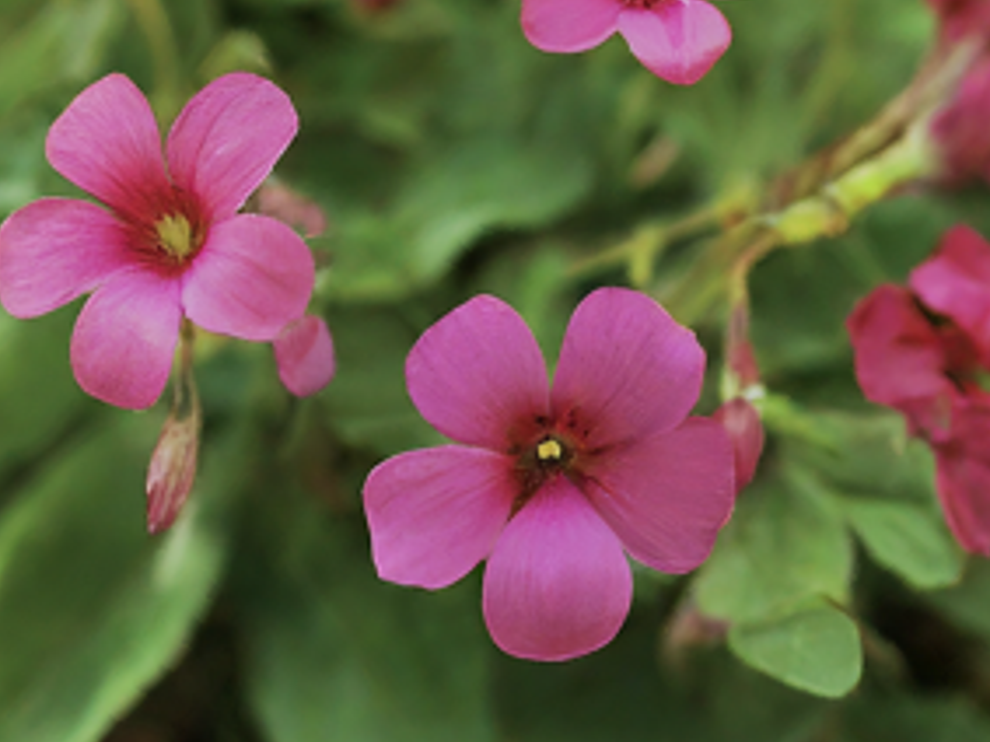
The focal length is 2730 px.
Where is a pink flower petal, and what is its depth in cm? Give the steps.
Position in the image: (557, 579)
Edges: (547, 659), (568, 484)
Size in pixels = √((568 − 547)² + (659 − 484)²) = 176 px
True size ≈ 1.6 cm
Distance from the camera = focal length × true size / size in pixels = 2730 × 1.6 / 176 = 24.8 cm
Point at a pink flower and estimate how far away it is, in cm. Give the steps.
Position in the image: (554, 470)
Edges: (418, 586), (694, 341)
Size in pixels = √((694 − 418)² + (586 − 341)²) = 369 px
True size ≈ 3.4 cm
Distance from the camera = focal length × true size / size in pixels = 2730 × 3.4 / 369 = 25.2 cm
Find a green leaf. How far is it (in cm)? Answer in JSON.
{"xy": [75, 607], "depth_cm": 31.6}
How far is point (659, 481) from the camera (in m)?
0.249
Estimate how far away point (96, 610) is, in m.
0.317
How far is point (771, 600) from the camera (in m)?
0.273
